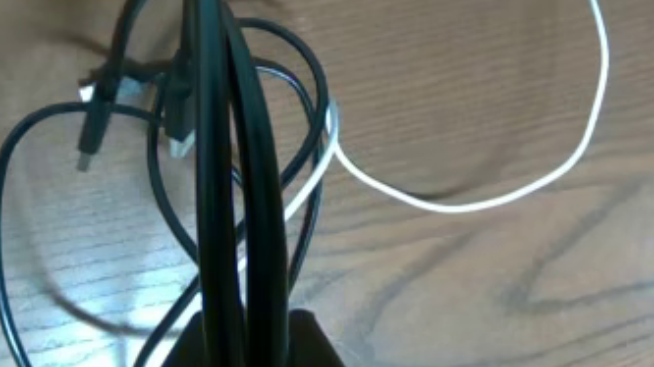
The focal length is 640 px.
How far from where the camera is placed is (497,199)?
1.178ft

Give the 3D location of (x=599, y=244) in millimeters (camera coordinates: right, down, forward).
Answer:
(153, 33, 387)

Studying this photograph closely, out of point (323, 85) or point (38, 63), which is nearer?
point (38, 63)

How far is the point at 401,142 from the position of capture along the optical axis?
1.100 feet

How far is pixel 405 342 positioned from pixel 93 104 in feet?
0.655

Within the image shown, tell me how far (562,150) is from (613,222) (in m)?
0.055

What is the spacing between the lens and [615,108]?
0.381m

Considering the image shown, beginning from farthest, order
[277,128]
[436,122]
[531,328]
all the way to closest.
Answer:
[531,328]
[436,122]
[277,128]

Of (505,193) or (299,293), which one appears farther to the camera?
(505,193)

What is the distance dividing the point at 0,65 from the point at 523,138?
0.269 metres

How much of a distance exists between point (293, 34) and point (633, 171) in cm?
21.9

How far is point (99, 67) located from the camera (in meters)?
0.277

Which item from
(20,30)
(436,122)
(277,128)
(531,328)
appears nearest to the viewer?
(20,30)

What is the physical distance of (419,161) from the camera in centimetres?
34.0

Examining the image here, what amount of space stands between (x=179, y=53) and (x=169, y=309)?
120 millimetres

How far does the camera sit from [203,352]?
79 millimetres

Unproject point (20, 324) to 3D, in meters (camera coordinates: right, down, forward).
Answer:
(-0.137, 0.063, 0.277)

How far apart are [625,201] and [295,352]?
0.354 m

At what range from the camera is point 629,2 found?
378 millimetres

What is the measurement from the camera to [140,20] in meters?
0.281

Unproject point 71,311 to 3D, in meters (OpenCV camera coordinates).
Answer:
(-0.116, 0.058, 0.285)

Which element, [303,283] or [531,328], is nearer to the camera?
[303,283]

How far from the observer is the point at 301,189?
319 mm
